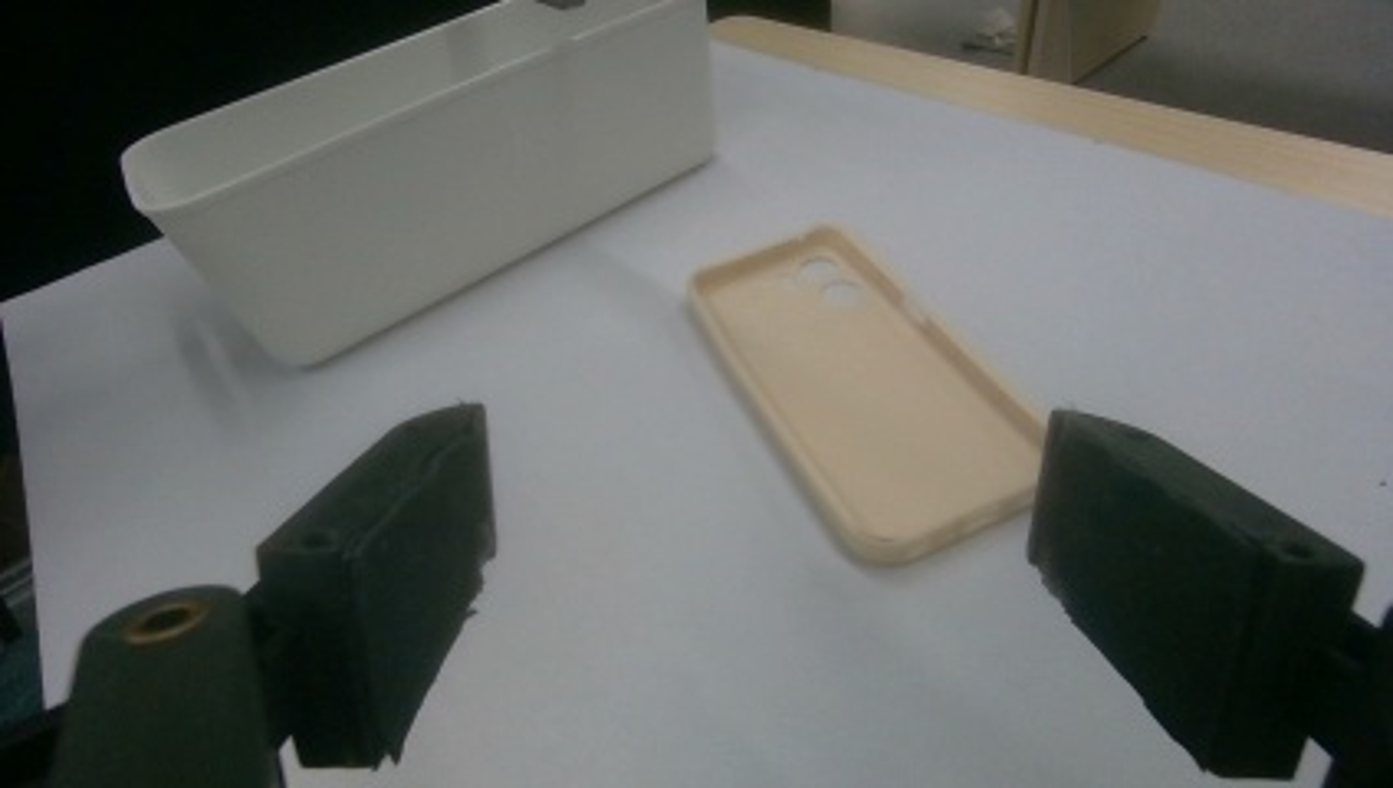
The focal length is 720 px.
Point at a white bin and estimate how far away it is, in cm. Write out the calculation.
Location: (409, 169)
Edge pixels: (193, 263), (706, 69)
Span in pixels = sqrt((706 - 193)^2 + (263 - 69)^2) = 548 px
Physical span: about 25.5 cm
Depth = focal length * physical span / span in pixels = 720 * 25.5 / 548 = 33.5 cm
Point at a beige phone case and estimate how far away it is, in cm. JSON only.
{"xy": [872, 385], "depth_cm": 27.2}
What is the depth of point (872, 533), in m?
0.227
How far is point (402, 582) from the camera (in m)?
0.072
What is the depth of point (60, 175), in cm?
54.3
